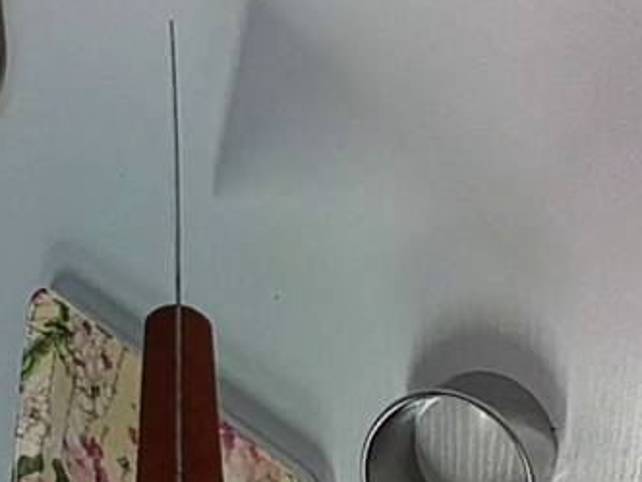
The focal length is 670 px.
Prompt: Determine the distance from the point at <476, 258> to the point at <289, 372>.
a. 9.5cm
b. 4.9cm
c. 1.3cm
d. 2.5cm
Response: a

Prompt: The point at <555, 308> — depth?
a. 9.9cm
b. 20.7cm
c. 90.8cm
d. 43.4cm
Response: b

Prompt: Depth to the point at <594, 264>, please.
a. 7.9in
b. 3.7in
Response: a

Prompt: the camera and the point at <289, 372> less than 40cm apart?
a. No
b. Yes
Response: b

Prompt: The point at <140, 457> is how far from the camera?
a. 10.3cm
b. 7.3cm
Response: a

